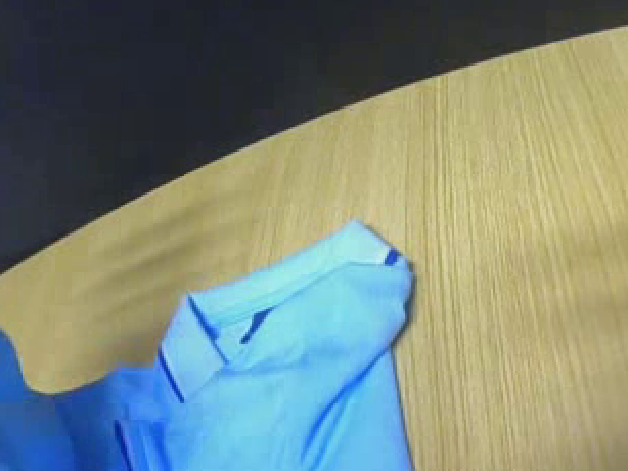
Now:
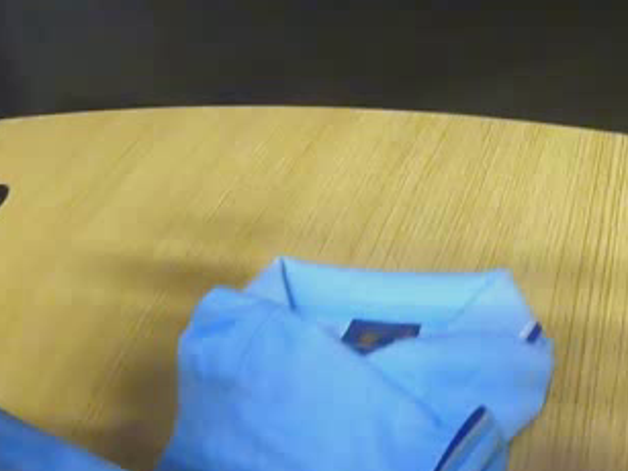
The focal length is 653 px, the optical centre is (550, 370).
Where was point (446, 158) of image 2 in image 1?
[300, 161]
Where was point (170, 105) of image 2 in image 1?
[80, 222]
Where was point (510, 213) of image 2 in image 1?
[359, 179]
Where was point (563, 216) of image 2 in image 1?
[402, 161]
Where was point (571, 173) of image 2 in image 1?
[401, 125]
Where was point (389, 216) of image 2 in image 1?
[268, 225]
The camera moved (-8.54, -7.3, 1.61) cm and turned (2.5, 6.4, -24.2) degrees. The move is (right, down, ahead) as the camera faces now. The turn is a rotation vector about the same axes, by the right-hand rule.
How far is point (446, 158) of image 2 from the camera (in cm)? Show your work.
In image 1: (300, 161)
Lens distortion: too large to triangulate
Depth ≈ 44.7 cm
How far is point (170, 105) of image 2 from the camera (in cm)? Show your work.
In image 1: (80, 222)
Lens distortion: too large to triangulate
Depth ≈ 46.9 cm
